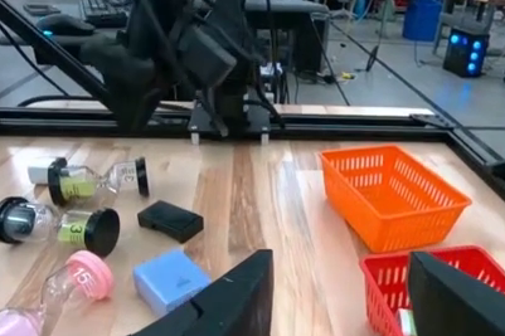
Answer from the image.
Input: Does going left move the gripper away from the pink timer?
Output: nope
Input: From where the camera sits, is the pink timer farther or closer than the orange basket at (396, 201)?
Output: closer
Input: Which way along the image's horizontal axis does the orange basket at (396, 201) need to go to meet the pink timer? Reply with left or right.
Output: left
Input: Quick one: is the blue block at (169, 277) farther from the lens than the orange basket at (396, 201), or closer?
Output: closer
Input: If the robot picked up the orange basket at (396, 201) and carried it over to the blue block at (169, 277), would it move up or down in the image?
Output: down
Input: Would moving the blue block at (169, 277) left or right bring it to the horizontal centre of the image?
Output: right
